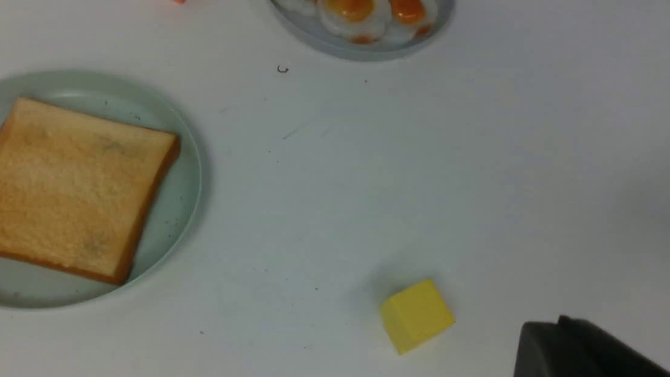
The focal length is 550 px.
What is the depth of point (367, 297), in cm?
39.6
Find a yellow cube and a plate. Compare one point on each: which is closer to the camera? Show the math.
Yellow cube: at (417, 315), depth ≈ 36.1 cm
Plate: at (191, 177), depth ≈ 40.6 cm
Depths: 36.1 < 40.6
Closer: yellow cube
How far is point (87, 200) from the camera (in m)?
0.37
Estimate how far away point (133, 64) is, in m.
0.45
